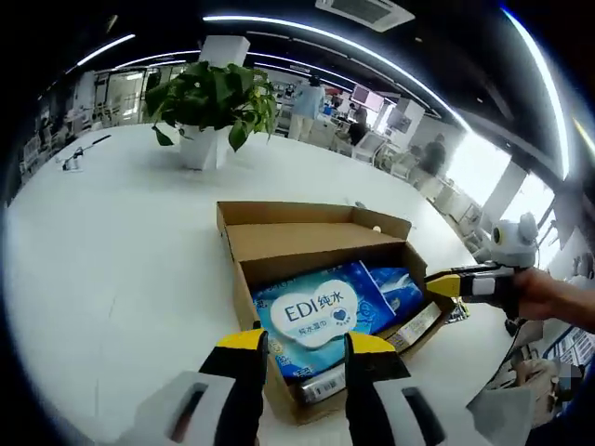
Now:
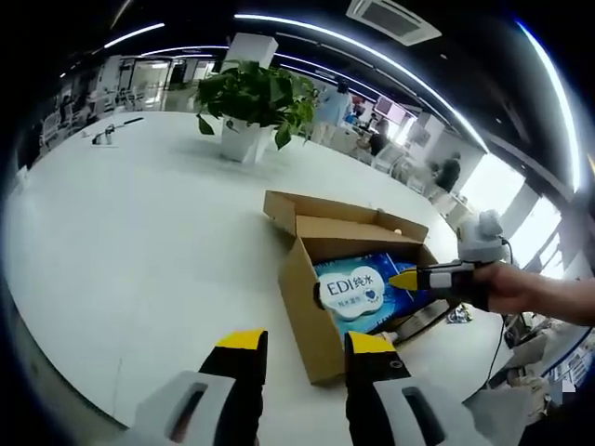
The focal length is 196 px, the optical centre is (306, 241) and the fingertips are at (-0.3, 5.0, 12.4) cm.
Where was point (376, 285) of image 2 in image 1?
[347, 302]
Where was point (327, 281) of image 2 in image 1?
[285, 304]
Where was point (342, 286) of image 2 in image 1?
[304, 309]
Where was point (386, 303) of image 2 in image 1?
[360, 323]
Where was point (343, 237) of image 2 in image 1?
[297, 252]
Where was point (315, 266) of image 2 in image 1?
[267, 290]
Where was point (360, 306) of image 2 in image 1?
[326, 331]
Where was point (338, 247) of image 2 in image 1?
[295, 263]
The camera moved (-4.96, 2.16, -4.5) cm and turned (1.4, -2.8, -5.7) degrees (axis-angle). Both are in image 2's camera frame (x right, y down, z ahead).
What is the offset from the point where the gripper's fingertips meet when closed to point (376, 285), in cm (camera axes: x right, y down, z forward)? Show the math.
In image 1: (347, 302)
Lens distortion: small
Corrected for the turn = (347, 302) rotated by (-1.4, 2.8, 5.7) degrees = (351, 312)
Shift in y = 312 - 285 = 27 px
Pixels from centre = 312 - 241 = 71 px
Depth = (focal length × move down - pixels from centre × move ahead) / shift = (196 × 2.16 - 71 × (-4.5)) / 27 = (423.36 - (-319.5)) / 27 = 742.86 / 27 = 27.5 cm
Right of the camera ≈ 10.5 cm
Down from the camera ≈ 6.6 cm
From the fingertips = (right, down, depth) - fingertips = (10.5, 6.6, 27.5) - (-0.3, 5.0, 12.4) = (10.8, 1.6, 15.1) cm
If I closed now, would that point be between the fingertips? no
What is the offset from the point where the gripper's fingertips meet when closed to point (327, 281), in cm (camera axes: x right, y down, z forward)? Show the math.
In image 1: (285, 304)
Lens distortion: small
Corrected for the turn = (285, 304) rotated by (-1.4, 2.8, 5.7) degrees = (288, 307)
Shift in x = 288 - 327 = -39 px
Pixels from centre = 288 - 306 = -18 px
Depth = (focal length × move right - pixels from centre × move ahead) / shift = (196 × (-4.96) - (-18) × (-4.5)) / (-39) = (-972.16 - 81) / (-39) = -1053.16 / (-39) = 27.0 cm
Right of the camera ≈ 3.0 cm
Down from the camera ≈ 5.6 cm
From the fingertips = (right, down, depth) - fingertips = (3.0, 5.6, 27.0) - (-0.3, 5.0, 12.4) = (3.3, 0.6, 14.6) cm
If I closed now, would that point be between the fingertips? no
